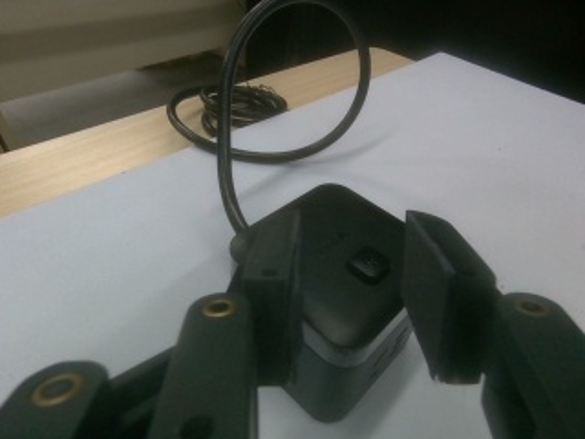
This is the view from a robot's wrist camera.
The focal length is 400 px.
The camera's distance to the spot at pixel (68, 112) is greater than its distance to the spot at pixel (41, 90) by 11 inches.
The camera's distance to the spot at pixel (132, 94) is greater than its distance to the spot at pixel (311, 423) by 62 inches.
The camera's distance to the spot at pixel (220, 125) is greater than its distance to the spot at pixel (105, 417) by 6 inches.
The distance from the camera to the spot at pixel (381, 286) comes out to 5 inches.
